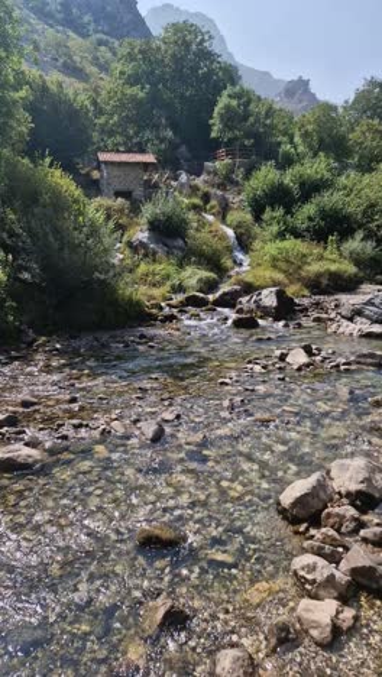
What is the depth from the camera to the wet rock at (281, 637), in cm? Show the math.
Edge pixels: (276, 619), (276, 651)
True span across the view ~ 29.5 cm
Span in the image = 651 - 619 = 32 px
Focal length ~ 510 px
Depth = focal length * true span / span in the image = 510 * 29.5 / 32 = 470.2 cm
